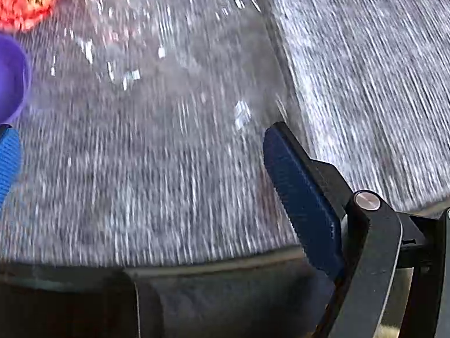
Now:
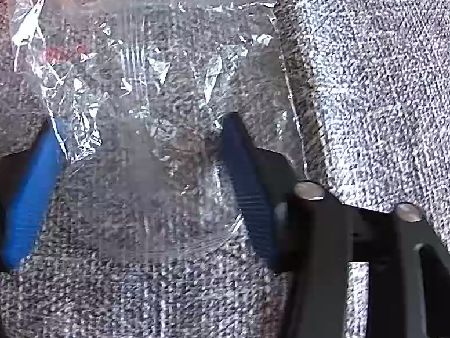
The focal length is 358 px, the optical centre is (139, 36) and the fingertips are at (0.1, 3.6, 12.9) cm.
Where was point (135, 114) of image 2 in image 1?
[169, 64]
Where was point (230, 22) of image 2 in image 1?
[228, 4]
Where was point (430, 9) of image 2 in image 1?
out of view
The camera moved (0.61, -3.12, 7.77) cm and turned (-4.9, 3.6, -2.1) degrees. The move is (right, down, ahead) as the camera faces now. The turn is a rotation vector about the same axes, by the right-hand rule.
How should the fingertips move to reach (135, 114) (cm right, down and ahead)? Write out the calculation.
Match in image 1: (169, 64)
Lens distortion: small
Corrected for the turn = (169, 64) rotated by (4.9, -3.6, 2.1) degrees = (146, 34)
Disparity in y = 34 - 114 = -80 px
Pixels from centre = 34 - 36 = -2 px
Depth = (focal length · move down - pixels from centre · move ahead) / disparity = (358 · (-3.12) - (-2) · 7.77) / (-80) = (-1116.96 - (-15.54)) / (-80) = -1101.42 / (-80) = 13.8 cm
Right of the camera = (x - centre x) · depth / focal length = (135 - 139) · 13.8 / 358 = -0.2 cm
Down from the camera = (y - centre y) · depth / focal length = (114 - 36) · 13.8 / 358 = 3.0 cm
From the fingertips = (right, down, depth) - fingertips = (-0.2, 3.0, 13.8) - (0.1, 3.6, 12.9) = (-0.3, -0.6, 0.9) cm
Between the fingers? maybe
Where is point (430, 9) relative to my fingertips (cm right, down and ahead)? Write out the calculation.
Match in image 1: out of view, so can't triangulate
Estimated depth ≈ 14.0 cm
Right of the camera ≈ 15.2 cm
Down from the camera ≈ -1.4 cm
From the fingertips = (right, down, depth) - fingertips = (15.2, -1.4, 14.0) - (0.1, 3.6, 12.9) = (15.1, -5.0, 1.1) cm
Between the fingers? no
